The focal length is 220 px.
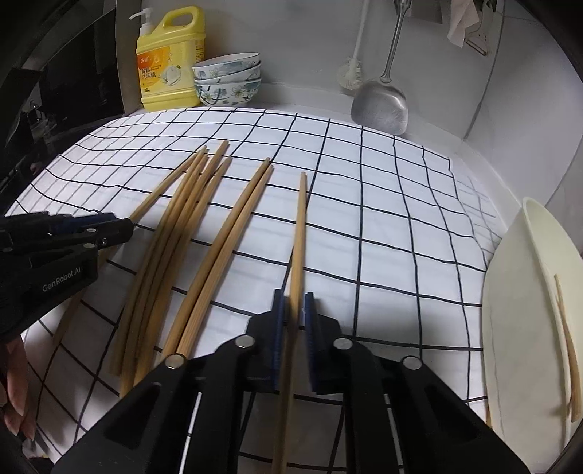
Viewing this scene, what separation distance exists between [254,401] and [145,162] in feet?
0.861

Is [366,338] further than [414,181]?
No

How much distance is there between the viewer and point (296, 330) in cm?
11.8

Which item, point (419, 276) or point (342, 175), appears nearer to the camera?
point (419, 276)

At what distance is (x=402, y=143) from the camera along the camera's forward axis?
0.265 meters

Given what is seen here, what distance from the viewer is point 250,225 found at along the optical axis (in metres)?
0.163

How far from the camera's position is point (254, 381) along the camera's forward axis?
6.5 cm

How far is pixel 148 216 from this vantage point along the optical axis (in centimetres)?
15.9

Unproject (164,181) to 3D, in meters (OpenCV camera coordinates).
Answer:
(-0.125, -0.065, 0.185)

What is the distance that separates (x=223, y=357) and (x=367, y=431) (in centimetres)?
5.2

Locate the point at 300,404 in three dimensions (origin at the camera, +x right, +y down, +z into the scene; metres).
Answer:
(0.004, 0.079, 0.093)

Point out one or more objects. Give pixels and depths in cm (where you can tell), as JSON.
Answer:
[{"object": "checked desk", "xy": [400, 237], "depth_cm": 17.2}, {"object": "cream tray", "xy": [510, 328]}]

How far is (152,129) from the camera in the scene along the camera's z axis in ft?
0.870

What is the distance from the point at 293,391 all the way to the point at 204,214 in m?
0.138

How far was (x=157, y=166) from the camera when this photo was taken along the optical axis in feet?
0.666

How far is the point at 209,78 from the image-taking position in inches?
9.93

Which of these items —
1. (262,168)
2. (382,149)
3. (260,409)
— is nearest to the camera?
(260,409)

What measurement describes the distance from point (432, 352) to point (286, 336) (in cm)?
9.6
